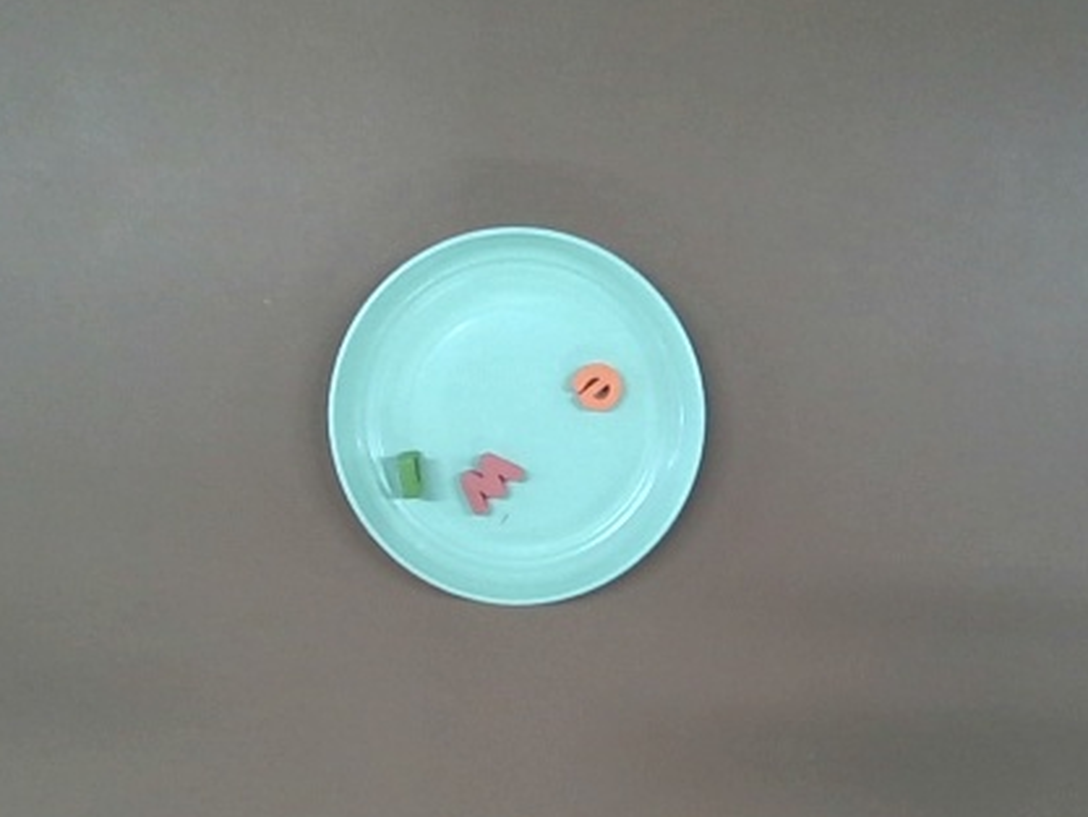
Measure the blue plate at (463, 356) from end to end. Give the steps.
Actual span ≈ 19.9 cm
Edge pixels: (516, 228), (516, 604)
Apparent span = 604 − 228 = 376 px
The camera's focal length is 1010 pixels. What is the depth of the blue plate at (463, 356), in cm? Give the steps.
Depth = focal length × actual span / apparent span = 1010 × 19.9 / 376 = 53.5 cm
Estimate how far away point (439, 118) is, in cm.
52.6
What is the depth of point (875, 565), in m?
0.571
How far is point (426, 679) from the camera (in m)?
0.589
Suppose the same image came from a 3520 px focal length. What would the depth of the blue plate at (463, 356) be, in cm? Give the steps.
Depth = focal length × actual span / apparent span = 3520 × 19.9 / 376 = 186.3 cm
